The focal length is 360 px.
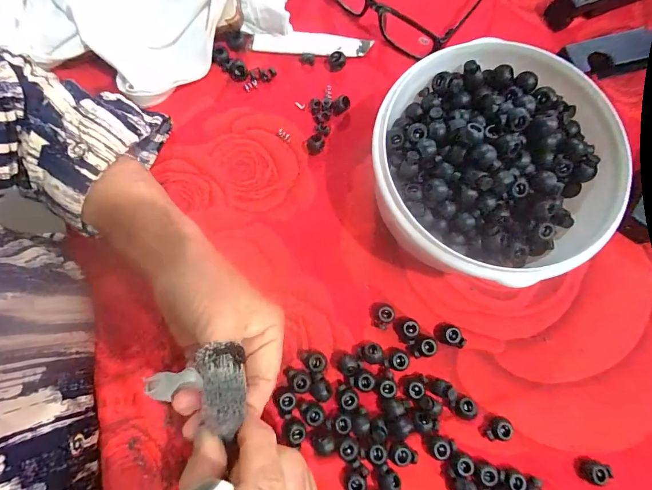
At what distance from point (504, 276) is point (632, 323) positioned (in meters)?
0.151

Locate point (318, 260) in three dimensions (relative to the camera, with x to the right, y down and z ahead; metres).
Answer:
(-0.006, 0.012, 0.289)

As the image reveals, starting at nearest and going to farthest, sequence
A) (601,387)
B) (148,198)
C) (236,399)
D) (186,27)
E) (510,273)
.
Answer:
(236,399)
(510,273)
(148,198)
(601,387)
(186,27)

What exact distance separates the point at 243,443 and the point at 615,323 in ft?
0.939

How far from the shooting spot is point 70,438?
217mm

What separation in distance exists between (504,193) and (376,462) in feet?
0.668

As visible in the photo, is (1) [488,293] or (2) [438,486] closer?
(2) [438,486]

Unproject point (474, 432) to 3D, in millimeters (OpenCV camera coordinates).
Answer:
(107, 135, 258)

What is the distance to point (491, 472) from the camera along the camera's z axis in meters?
0.246

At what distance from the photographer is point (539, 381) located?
269 mm

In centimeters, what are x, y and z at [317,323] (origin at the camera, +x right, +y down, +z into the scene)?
(-0.7, 6.1, 28.0)

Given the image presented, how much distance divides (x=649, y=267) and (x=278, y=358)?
11.98 inches

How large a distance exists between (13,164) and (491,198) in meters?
0.327

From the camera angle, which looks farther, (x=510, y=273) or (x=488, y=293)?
(x=488, y=293)

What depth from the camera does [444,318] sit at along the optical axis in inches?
11.12

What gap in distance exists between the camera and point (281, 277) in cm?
28.6

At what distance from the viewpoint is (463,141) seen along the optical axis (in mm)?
245

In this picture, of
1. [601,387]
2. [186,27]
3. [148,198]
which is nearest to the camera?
[148,198]

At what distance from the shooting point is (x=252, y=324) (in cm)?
22.9

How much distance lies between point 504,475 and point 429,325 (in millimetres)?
111

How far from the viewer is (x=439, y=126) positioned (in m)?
0.254

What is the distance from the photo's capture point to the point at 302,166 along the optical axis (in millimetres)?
308

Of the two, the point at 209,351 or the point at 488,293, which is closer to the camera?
the point at 209,351
